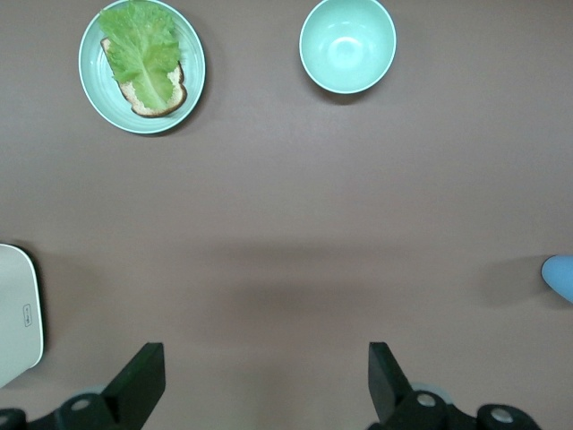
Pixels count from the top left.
**Question:** From the camera's point of view, is the plate seen at (95, 79) more than 230 mm away? Return a boolean.
**Answer:** True

**Question:** Where along the depth axis is the mint-green bowl seen at (346, 45), counting from the camera in millimetres?
**Answer:** ~527 mm

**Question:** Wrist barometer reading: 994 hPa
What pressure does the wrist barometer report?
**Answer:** The wrist barometer reports 994 hPa.

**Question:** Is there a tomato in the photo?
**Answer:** No, there is no tomato in view.

**Question:** Any idea how far the mint-green bowl seen at (346, 45) is from the plate seen at (95, 79) in millimetres?
**Answer:** ~402 mm

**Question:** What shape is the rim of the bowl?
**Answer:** The rim of the bowl is round.

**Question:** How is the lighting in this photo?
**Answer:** Soft, with gentle shadows

**Question:** Give the depth of the point at (59, 269) relative to the camera. Answer in millimetres.
**Answer:** ~617 mm

